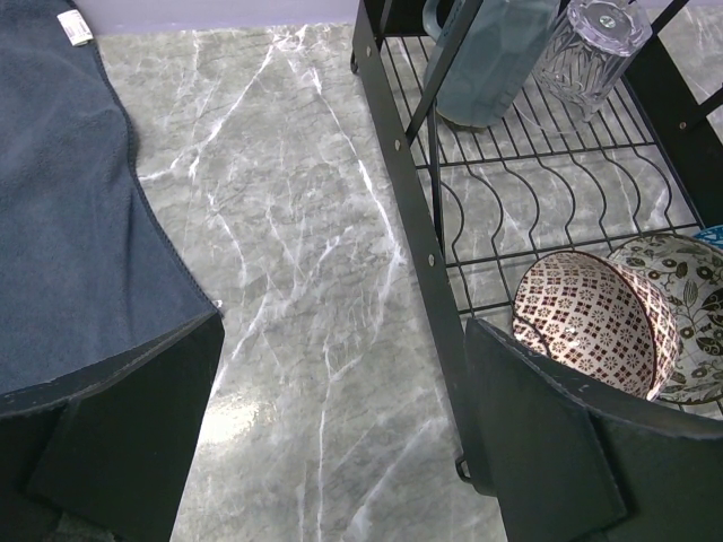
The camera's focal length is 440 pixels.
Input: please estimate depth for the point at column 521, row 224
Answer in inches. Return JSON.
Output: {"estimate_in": 15.4}
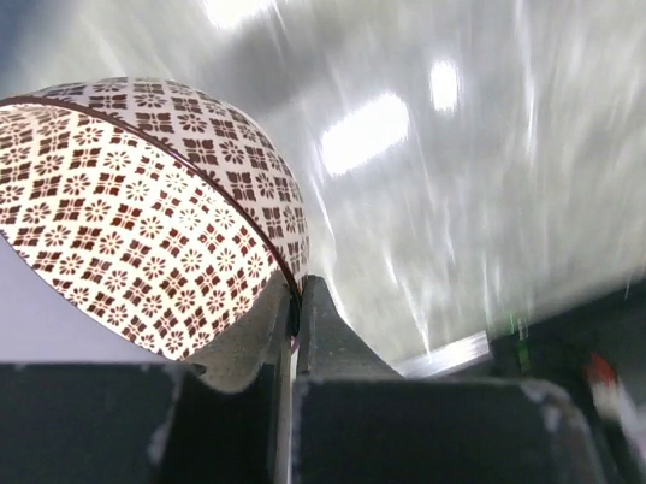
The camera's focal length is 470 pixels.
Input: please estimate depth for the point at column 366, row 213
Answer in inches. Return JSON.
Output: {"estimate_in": 12.5}
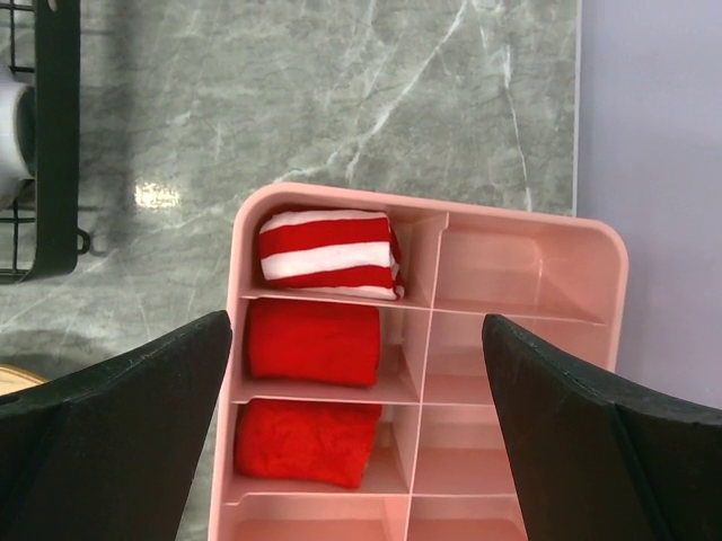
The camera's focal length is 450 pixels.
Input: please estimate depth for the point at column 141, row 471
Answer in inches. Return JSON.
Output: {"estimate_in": 3.7}
